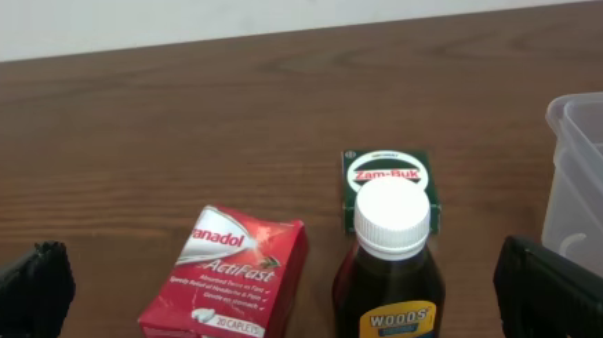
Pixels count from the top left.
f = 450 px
How wide is the white cap located at (393, 217) where the fingers would close on it? (Unit: m) Digits only. 0.029
